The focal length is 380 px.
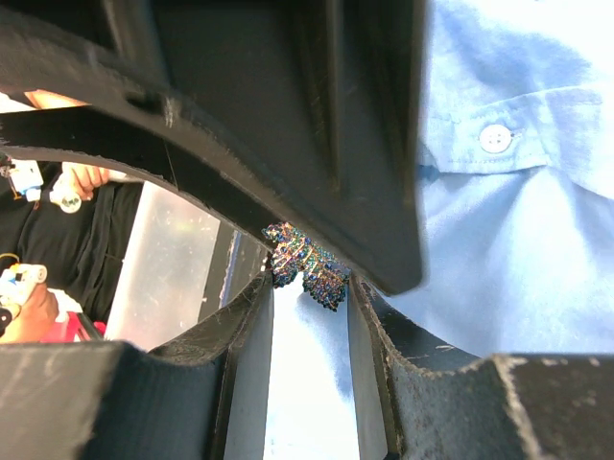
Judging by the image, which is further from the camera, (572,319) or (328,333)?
(328,333)

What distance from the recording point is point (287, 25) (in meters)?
0.08

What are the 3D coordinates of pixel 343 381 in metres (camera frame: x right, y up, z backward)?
(0.017, -0.084, -0.217)

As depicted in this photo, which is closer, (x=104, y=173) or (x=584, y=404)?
(x=584, y=404)

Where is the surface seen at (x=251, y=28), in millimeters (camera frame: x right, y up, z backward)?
(-13, 42, -76)

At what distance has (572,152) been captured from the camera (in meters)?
0.12

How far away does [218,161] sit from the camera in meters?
0.08

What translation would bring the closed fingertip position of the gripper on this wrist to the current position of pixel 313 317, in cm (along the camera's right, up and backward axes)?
(0.1, -3.2, -8.1)

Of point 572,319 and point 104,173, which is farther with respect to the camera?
point 104,173

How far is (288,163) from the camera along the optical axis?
8.3 cm

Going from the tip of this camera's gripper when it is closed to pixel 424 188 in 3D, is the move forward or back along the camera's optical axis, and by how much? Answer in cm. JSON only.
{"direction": "forward", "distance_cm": 3.6}

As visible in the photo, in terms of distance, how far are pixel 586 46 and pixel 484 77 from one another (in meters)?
0.05

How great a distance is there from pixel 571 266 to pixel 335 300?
3.46 inches

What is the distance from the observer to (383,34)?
86 millimetres

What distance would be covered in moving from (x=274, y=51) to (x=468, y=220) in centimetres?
12.3

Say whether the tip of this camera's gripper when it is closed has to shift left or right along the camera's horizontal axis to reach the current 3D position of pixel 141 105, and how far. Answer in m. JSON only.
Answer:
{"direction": "left", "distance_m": 0.030}

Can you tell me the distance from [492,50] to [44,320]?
1.03 metres

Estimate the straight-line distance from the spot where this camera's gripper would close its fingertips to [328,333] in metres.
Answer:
0.08

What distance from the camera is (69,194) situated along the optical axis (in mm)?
943

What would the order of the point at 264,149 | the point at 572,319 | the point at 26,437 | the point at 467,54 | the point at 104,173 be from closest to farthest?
the point at 26,437
the point at 264,149
the point at 572,319
the point at 467,54
the point at 104,173

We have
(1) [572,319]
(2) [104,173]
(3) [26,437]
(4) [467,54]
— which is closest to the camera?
(3) [26,437]

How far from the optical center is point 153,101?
66mm

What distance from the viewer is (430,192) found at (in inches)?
7.20

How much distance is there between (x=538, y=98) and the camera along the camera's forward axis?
0.13 metres

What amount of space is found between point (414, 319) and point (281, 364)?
0.324 feet

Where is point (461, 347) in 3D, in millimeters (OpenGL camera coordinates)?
(65, -49, -166)
